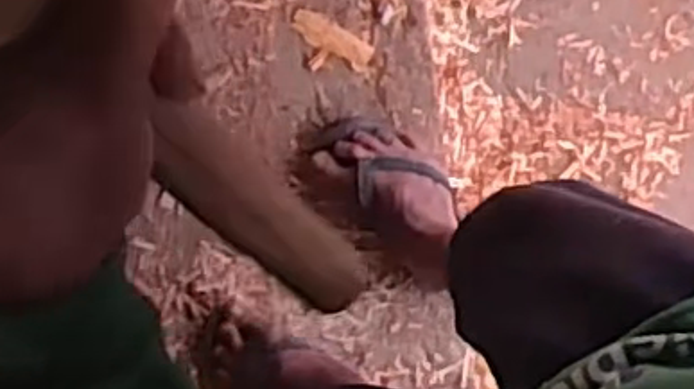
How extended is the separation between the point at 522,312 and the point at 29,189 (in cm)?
54.2

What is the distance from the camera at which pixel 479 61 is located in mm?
1374

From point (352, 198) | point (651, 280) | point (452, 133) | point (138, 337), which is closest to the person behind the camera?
point (138, 337)

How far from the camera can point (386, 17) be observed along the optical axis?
1.284 metres

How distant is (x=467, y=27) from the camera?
4.471ft

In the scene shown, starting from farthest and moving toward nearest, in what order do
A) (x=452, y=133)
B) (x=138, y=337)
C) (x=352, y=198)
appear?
1. (x=452, y=133)
2. (x=352, y=198)
3. (x=138, y=337)

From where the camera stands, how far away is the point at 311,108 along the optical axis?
1.283 meters

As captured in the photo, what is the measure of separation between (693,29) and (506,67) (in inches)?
10.06

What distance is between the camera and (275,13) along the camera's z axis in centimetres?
126.6

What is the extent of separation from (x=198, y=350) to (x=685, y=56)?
72.8 centimetres

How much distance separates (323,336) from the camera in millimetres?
1299

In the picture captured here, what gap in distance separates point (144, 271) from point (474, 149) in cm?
43.6

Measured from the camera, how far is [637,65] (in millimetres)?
1407

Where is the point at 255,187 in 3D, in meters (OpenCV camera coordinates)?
(-0.030, -0.002, 0.357)

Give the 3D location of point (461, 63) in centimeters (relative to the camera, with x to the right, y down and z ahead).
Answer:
(14.4, -16.4, 136.5)

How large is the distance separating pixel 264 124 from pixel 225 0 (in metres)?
0.150

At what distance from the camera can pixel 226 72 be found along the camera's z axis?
1261mm

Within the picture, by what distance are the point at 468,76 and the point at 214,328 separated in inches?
17.51

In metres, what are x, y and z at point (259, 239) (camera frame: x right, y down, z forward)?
(-0.030, 0.015, 0.372)

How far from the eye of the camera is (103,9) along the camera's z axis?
0.272m

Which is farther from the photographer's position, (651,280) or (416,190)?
(416,190)

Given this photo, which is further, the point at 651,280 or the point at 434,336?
the point at 434,336
